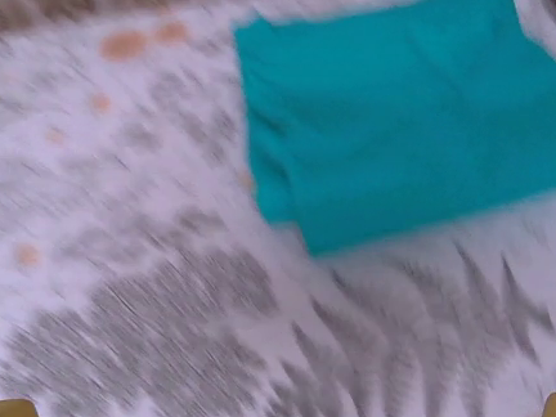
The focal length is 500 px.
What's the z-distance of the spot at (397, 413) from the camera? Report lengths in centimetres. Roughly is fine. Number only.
24
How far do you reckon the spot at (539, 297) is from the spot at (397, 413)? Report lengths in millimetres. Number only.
101
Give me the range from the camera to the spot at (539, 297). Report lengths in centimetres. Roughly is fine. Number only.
26
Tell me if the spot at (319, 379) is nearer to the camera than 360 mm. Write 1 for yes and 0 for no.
1
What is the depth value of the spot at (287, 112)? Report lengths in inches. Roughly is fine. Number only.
13
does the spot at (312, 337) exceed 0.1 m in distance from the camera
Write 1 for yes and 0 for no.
1
